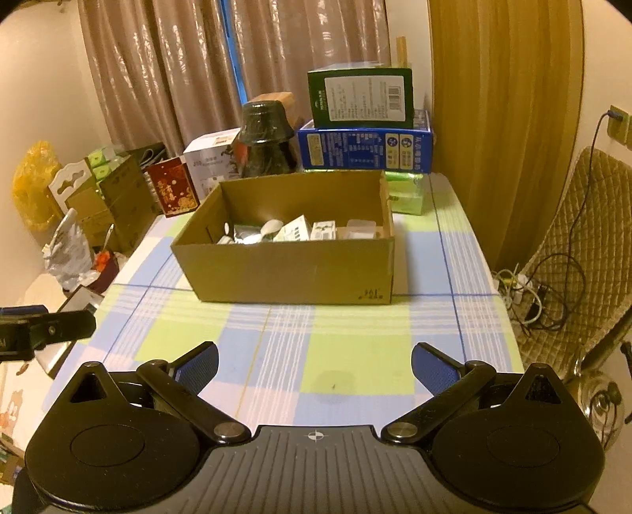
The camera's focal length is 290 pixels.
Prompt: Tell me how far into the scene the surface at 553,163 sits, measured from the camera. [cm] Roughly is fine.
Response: 64 cm.

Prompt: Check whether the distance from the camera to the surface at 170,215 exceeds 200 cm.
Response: no

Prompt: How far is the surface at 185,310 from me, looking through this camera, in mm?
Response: Depth: 491 mm.

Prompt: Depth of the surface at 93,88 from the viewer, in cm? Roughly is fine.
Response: It's roughly 126 cm from the lens.

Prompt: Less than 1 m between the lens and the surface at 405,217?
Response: yes

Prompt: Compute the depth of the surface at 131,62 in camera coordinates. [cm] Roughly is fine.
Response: 118 cm from the camera.

